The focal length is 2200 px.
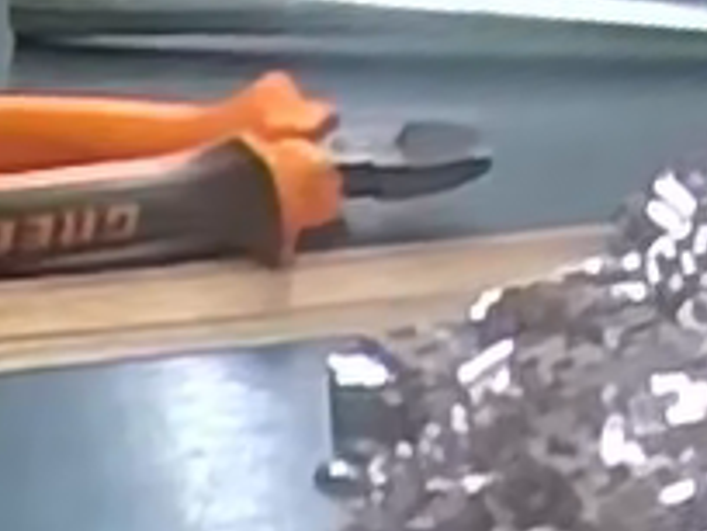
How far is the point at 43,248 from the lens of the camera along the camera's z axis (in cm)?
48.1

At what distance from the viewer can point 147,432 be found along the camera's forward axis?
43.4cm

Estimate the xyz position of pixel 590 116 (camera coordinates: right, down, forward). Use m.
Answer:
(0.065, -0.041, 0.604)

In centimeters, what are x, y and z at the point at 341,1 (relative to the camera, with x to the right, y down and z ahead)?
(-0.3, -7.0, 58.9)

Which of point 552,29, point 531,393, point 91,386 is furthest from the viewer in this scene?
point 552,29

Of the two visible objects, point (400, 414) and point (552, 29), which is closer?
point (400, 414)

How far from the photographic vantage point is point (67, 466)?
425 millimetres

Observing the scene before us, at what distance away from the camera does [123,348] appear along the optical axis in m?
0.467

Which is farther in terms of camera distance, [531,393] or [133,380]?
[133,380]

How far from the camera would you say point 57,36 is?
0.602 meters

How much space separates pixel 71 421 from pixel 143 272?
0.054 metres

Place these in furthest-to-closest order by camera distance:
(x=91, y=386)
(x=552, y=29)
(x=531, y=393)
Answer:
(x=552, y=29), (x=91, y=386), (x=531, y=393)

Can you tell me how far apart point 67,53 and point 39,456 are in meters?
0.203

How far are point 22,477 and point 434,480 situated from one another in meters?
0.083

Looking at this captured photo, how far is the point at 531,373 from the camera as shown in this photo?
0.413 m

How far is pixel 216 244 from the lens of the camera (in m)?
0.490

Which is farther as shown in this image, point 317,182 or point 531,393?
point 317,182

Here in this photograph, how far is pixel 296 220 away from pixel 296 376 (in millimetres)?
50

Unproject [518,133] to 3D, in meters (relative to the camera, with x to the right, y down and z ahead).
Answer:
(0.046, -0.036, 0.609)

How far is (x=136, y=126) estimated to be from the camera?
50.2 cm

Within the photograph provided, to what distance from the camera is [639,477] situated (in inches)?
14.14

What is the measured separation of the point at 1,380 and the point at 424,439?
0.315ft

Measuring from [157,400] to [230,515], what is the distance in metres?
0.042
